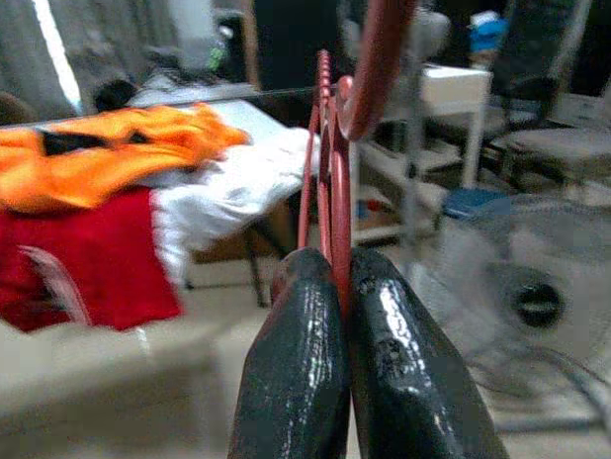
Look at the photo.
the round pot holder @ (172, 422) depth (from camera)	Not in view.
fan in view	Yes.
